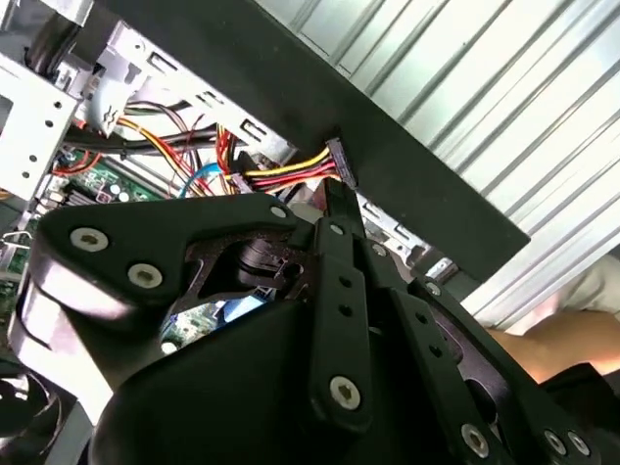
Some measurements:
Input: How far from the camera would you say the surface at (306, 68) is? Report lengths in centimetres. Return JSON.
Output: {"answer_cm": 15.6}
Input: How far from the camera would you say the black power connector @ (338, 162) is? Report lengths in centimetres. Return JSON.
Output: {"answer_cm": 16.1}
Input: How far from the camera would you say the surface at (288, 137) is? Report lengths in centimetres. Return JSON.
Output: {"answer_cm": 17.1}
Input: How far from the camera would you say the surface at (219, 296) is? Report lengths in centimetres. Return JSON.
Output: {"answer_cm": 10.8}
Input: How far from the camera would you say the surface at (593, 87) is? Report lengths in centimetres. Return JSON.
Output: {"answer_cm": 34.2}
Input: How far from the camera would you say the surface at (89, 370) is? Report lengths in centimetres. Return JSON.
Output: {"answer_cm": 6.7}
